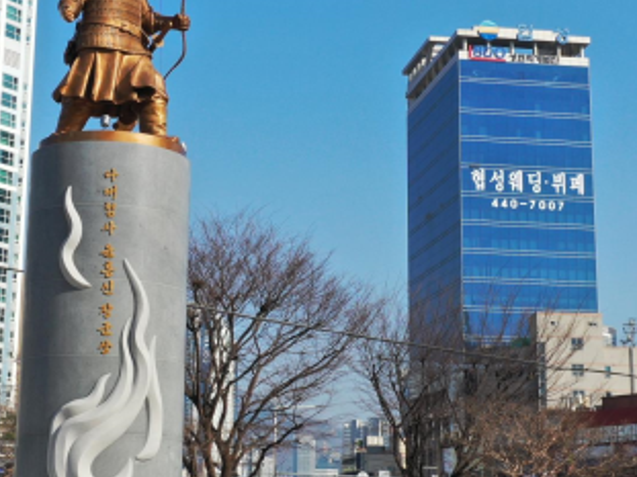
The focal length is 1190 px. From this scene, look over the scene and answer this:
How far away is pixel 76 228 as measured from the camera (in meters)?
18.9

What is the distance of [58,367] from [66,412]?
0.72 meters

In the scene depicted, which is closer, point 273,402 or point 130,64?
point 130,64

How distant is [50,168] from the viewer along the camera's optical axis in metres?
19.4

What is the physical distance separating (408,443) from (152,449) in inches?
820

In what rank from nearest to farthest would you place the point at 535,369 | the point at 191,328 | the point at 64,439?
1. the point at 64,439
2. the point at 191,328
3. the point at 535,369

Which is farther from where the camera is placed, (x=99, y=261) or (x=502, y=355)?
(x=502, y=355)

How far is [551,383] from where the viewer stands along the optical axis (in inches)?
2112

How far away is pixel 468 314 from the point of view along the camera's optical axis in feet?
145

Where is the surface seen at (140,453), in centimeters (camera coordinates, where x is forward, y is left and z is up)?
(1855, 275, -332)

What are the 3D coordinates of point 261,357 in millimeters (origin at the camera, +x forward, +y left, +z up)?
(35173, 1680, -3486)

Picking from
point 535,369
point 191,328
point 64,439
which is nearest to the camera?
point 64,439

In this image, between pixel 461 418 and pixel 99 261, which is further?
pixel 461 418

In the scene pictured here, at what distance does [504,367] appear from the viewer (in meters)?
38.5

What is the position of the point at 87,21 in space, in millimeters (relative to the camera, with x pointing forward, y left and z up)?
(20665, 3996, 3753)

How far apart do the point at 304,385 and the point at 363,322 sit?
2.89 meters

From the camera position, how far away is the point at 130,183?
1922 centimetres

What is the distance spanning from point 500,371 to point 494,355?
2.90ft

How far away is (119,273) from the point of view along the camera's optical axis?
61.9ft

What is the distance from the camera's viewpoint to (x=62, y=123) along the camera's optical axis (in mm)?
20249

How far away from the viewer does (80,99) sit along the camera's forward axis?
2019 cm

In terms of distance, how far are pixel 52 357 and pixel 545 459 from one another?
1022 inches

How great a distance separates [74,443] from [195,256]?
17.8 meters
